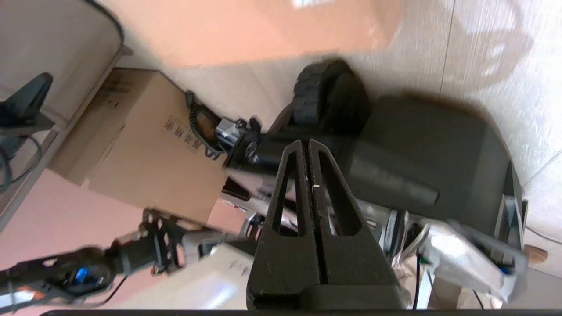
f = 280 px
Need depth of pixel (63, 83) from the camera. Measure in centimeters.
64.4 centimetres
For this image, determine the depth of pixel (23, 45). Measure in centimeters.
61.1 centimetres
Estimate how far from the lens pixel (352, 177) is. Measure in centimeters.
38.3 centimetres
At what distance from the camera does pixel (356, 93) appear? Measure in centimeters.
52.6 centimetres
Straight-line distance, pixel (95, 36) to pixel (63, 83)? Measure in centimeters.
14.0 centimetres
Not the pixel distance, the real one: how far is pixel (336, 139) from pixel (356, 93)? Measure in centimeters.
15.0 centimetres
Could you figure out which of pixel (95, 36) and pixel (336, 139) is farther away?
pixel (95, 36)
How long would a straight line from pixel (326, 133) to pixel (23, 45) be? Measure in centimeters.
68.7 centimetres
